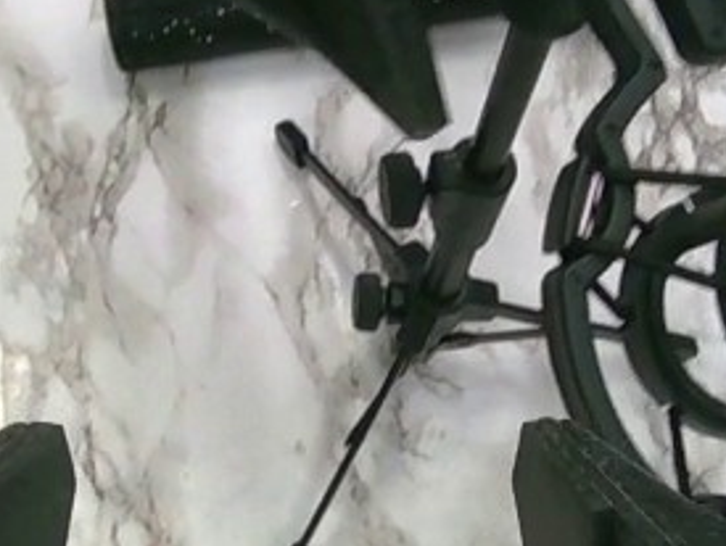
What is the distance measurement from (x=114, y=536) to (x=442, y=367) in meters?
0.15

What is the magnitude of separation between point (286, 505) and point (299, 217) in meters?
0.12

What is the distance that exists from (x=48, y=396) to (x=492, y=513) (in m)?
0.18

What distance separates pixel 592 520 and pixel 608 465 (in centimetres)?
1.4

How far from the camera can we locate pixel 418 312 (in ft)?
1.18

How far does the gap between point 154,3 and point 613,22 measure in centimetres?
29.9

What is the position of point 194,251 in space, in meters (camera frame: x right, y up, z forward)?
(-0.072, 0.009, 0.440)

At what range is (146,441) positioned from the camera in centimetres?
40.7

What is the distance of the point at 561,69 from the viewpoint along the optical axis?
19.24 inches

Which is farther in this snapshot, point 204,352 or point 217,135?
point 217,135

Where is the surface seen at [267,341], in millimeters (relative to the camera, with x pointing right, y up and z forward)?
(-39, -29, 427)

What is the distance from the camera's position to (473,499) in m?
0.41

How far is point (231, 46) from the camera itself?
45.9 centimetres

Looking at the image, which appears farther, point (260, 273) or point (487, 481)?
point (260, 273)

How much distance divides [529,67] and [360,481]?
217mm

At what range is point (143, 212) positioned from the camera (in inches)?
17.54

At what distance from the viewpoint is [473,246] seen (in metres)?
0.31

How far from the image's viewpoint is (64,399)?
1.349 ft

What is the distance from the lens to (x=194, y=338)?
1.395 feet

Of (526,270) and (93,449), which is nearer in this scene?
(93,449)

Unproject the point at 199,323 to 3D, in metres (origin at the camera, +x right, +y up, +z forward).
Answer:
(-0.068, -0.021, 0.428)
